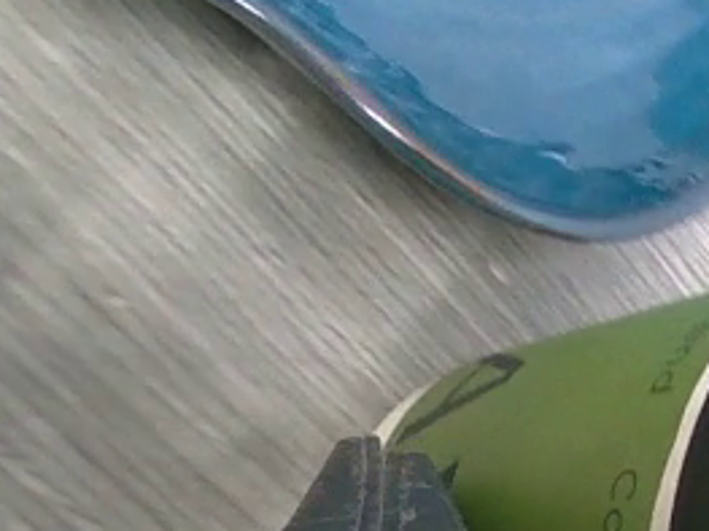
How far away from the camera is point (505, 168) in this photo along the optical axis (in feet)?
0.590

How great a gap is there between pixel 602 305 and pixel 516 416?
86mm

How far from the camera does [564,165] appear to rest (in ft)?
0.618

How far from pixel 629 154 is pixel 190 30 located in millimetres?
82

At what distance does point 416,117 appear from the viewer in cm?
17.3

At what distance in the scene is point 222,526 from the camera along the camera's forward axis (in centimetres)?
17.9

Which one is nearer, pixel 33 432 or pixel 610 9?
pixel 33 432

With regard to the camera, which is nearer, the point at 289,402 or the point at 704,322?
the point at 704,322

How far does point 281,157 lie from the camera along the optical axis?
193 millimetres

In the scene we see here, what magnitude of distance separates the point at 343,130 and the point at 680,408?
0.103 m

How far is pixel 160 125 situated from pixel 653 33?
100 mm

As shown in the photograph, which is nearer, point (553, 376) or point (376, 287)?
point (553, 376)

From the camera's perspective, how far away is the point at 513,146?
186 mm

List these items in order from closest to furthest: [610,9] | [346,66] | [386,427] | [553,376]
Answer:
[553,376], [346,66], [386,427], [610,9]

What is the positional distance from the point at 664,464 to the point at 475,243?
10.3 centimetres

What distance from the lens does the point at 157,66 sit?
0.609 feet

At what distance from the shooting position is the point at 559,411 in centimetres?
13.2

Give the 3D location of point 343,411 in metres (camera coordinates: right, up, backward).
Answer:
(-0.002, -0.027, -0.191)

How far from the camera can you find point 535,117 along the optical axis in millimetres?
194

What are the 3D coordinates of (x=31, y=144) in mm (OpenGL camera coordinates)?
(-52, 19, -175)

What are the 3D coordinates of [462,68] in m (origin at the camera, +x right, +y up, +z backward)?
(0.019, 0.035, -0.192)

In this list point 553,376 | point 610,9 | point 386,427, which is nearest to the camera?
point 553,376

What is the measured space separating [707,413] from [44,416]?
0.106 meters
